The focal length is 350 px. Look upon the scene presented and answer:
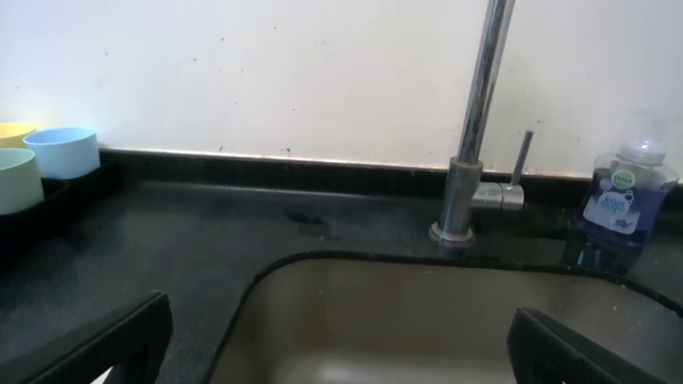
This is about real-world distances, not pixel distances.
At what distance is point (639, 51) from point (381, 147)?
0.339 metres

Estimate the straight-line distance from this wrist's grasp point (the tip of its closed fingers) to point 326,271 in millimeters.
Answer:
308

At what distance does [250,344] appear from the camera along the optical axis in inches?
13.17

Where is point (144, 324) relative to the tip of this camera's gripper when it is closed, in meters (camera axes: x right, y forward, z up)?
(-0.047, -0.015, 0.004)

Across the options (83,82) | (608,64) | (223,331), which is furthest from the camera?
(83,82)

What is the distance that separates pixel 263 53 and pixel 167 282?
29.8 centimetres

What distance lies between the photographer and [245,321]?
325 millimetres

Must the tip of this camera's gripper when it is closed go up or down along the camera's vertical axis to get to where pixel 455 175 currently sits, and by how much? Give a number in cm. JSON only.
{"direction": "up", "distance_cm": 5.7}

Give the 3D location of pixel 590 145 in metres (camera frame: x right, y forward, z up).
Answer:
(0.351, 0.485, 0.070)

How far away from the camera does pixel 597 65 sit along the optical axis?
441 millimetres

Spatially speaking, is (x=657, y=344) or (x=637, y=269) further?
(x=637, y=269)

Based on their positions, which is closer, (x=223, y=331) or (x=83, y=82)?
(x=223, y=331)

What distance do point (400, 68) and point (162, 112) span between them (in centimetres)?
33.4

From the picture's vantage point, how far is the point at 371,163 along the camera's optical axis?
1.654 ft

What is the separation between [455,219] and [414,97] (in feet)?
0.559

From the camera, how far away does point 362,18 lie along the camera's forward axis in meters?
0.427

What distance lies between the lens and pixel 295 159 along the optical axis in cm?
50.7

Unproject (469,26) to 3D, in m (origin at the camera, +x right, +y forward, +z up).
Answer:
(0.158, 0.425, 0.207)

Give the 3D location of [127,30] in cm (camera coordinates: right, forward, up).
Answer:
(-27.3, 44.5, 21.2)

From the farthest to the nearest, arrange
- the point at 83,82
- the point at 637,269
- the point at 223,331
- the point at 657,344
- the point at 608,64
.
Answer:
1. the point at 83,82
2. the point at 608,64
3. the point at 637,269
4. the point at 657,344
5. the point at 223,331

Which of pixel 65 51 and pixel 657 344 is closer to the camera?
pixel 657 344

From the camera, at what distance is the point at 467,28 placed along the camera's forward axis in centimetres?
42.6

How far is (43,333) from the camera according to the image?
283mm

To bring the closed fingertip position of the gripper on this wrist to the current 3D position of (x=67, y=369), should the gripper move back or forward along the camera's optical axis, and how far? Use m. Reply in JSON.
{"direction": "back", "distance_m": 0.037}

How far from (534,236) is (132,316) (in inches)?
18.21

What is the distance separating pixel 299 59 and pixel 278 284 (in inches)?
11.12

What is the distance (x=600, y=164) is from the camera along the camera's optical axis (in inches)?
17.86
